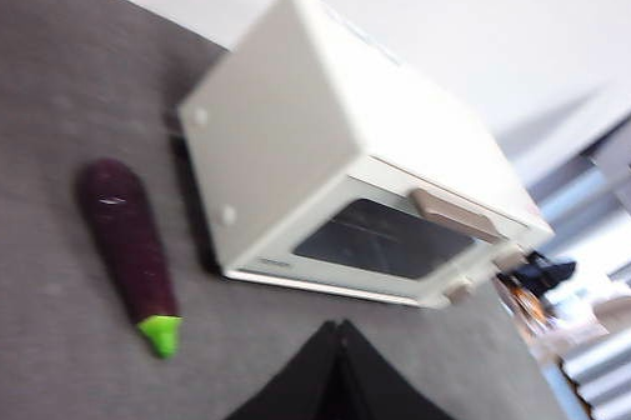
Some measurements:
> Should the hand be moved left or right to match up with the oven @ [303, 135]?
left
> I want to know the distance between the gripper fingertips and the eggplant. Give it in m.
0.337m
> If the end effector travels 0.18m straight along where it's pointed, does it stop short of the oven?
yep
